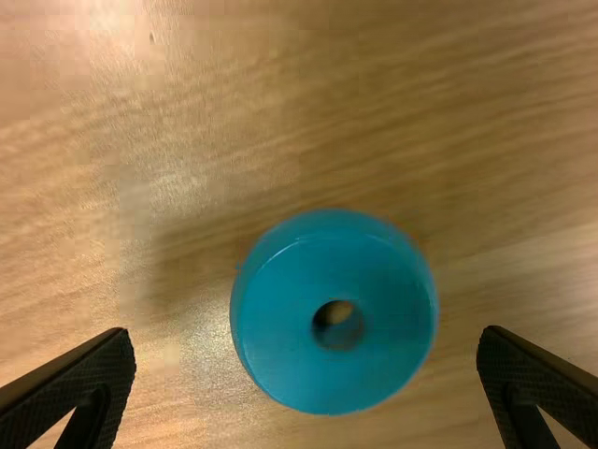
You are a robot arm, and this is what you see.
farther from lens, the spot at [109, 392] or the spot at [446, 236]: the spot at [446, 236]
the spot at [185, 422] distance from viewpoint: 12.8 cm
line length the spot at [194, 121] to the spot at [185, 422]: 10.3 cm
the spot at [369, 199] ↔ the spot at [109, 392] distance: 8.5 cm
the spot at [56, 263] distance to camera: 11.3 cm
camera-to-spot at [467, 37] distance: 10.8 cm
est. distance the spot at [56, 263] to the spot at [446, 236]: 12.5 cm
